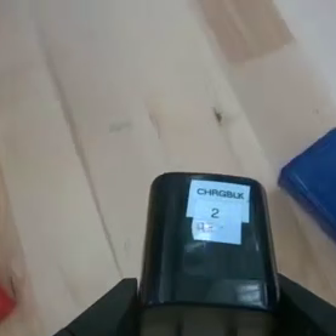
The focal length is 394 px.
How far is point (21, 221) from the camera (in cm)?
20.9
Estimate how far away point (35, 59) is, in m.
0.236
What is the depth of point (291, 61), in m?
0.211
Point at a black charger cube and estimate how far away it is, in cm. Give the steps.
Pixel: (210, 237)
Opposite edges: (142, 276), (276, 276)
Size in the image = 276 − 142 = 134 px
Real size ≈ 3.1 cm
Depth = focal length × real size ÷ size in the image = 394 × 3.1 ÷ 134 = 9.1 cm
